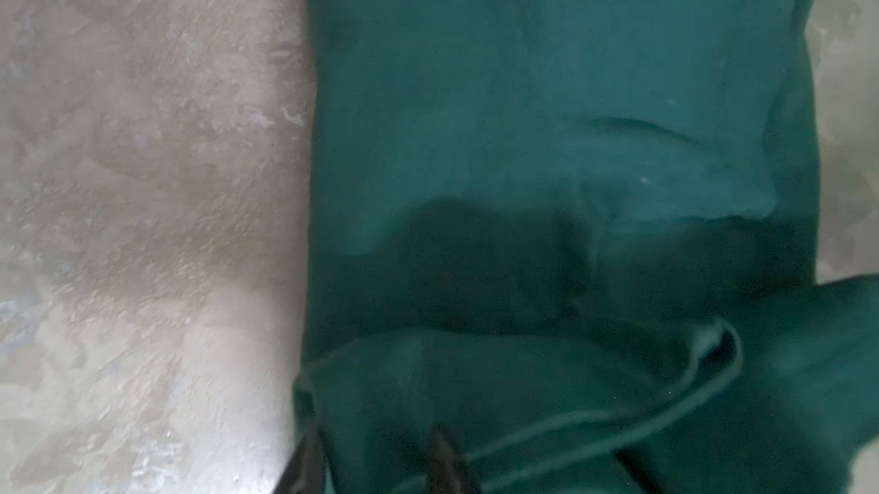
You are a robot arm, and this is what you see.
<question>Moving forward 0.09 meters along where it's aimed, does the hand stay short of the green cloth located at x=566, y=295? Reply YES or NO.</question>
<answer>NO</answer>
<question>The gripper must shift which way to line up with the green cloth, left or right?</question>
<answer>right</answer>
